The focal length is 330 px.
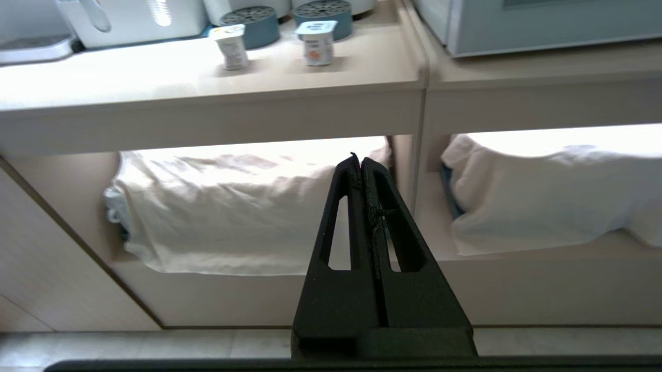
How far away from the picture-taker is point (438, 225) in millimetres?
938

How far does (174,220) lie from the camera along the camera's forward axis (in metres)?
0.93

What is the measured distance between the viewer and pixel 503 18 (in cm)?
51.3

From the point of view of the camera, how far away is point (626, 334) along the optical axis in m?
1.06

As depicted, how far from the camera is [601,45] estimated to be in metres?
0.56

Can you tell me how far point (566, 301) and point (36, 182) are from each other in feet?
4.58

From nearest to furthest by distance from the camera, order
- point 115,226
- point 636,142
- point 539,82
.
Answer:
point 539,82 < point 636,142 < point 115,226

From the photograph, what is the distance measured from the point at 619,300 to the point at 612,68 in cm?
78.5

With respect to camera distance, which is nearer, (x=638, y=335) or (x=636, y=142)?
(x=636, y=142)

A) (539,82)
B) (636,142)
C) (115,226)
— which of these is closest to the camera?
(539,82)

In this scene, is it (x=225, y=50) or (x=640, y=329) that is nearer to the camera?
(x=225, y=50)

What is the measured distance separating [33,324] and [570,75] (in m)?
1.68

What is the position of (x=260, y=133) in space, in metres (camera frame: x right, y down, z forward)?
(-0.129, -0.096, 0.607)

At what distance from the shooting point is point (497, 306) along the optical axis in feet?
3.32

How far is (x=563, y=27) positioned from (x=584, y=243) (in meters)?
0.60

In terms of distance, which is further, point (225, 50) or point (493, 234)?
point (493, 234)

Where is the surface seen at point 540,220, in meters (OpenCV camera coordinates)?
(0.527, 0.084, 0.855)

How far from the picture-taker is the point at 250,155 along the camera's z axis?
90.7cm

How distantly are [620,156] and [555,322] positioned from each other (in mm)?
590

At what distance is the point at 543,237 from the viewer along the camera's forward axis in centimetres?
87.2

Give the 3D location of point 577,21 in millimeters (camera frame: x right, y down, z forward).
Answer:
(377, -255, 520)

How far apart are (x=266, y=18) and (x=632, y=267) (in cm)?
106.5

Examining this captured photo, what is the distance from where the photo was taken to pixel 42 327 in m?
1.20
